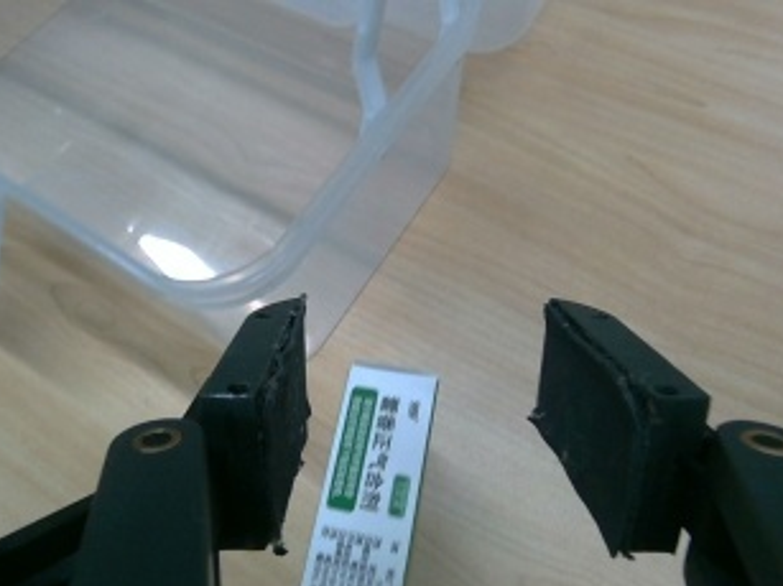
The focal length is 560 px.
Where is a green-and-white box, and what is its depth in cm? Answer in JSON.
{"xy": [360, 541], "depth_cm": 14.9}
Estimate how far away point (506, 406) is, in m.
0.257
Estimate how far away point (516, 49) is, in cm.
35.0
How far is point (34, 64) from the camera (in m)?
0.370
